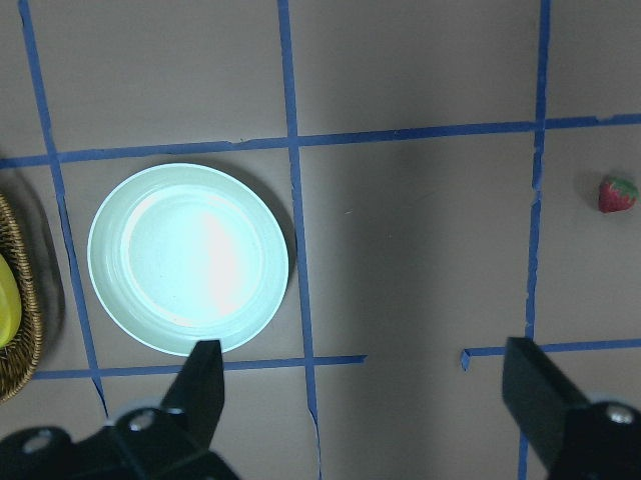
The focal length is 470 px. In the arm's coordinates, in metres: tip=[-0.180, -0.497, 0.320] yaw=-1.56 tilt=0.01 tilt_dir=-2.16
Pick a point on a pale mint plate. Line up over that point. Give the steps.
Pale mint plate: at (187, 250)
Spot straight below the gripper: (344, 209)
Error right in the image ≈ -0.158 m
Error up in the image ≈ -0.039 m
Image right, in the arm's axes = (cos(yaw), sin(yaw)) = (cos(-1.56), sin(-1.56)) = (0.011, -1.000)
Image up, in the arm's axes = (-sin(yaw), cos(yaw)) = (1.000, 0.011)
Move = error right · image right + error up · image up = -0.158 · (0.011, -1.000) + (-0.039) · (1.000, 0.011) = (-0.041, 0.158) m
Goal = tip + move = (-0.180, -0.497) + (-0.041, 0.158) = (-0.221, -0.339) m
Length of the move = √((-0.041)² + 0.158²) = 0.163 m
Already lined up (within 0.02 m)? 0.163 ≥ 0.02, so no
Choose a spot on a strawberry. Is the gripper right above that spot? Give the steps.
Strawberry: at (617, 192)
Spot straight below the gripper: (344, 209)
Error right in the image ≈ 0.257 m
Error up in the image ≈ 0.016 m
Image right, in the arm's axes = (cos(yaw), sin(yaw)) = (cos(-1.56), sin(-1.56)) = (0.011, -1.000)
Image up, in the arm's axes = (-sin(yaw), cos(yaw)) = (1.000, 0.011)
Move = error right · image right + error up · image up = 0.257 · (0.011, -1.000) + 0.016 · (1.000, 0.011) = (0.019, -0.257) m
Goal = tip + move = (-0.180, -0.497) + (0.019, -0.257) = (-0.161, -0.754) m
Length of the move = √(0.019² + (-0.257)²) = 0.258 m
Lined up (within 0.02 m)? 0.258 ≥ 0.02, so no
